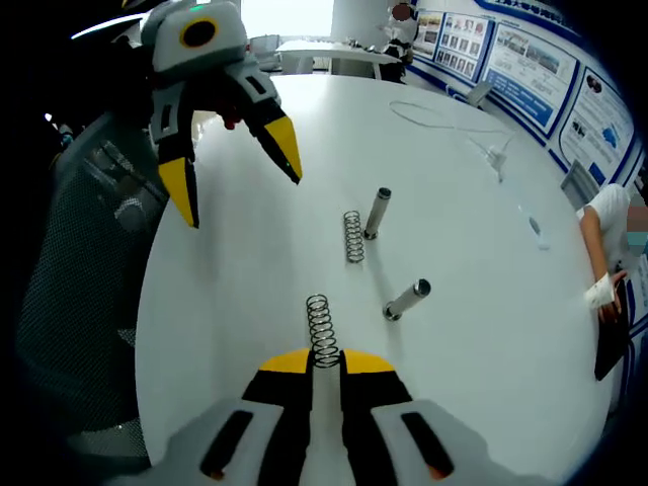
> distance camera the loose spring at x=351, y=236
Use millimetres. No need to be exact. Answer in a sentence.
I'd estimate 205 millimetres.
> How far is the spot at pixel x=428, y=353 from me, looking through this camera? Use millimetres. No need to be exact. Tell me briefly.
152 millimetres, roughly.
